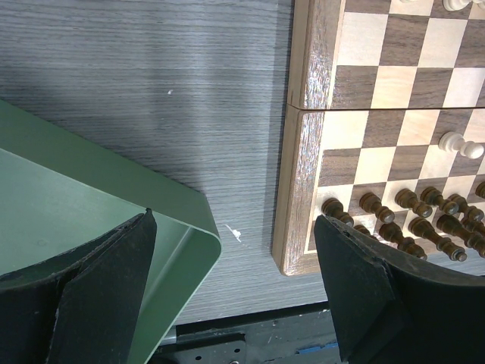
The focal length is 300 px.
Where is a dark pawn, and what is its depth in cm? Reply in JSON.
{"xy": [369, 202], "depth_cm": 23.6}
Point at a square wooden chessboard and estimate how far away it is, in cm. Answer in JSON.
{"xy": [388, 72], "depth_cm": 19.7}
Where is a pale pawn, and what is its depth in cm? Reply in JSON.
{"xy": [452, 142], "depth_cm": 22.4}
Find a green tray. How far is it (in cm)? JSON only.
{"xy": [73, 189], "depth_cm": 20.8}
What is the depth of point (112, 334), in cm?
9.7
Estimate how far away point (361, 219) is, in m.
0.248
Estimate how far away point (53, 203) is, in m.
0.209
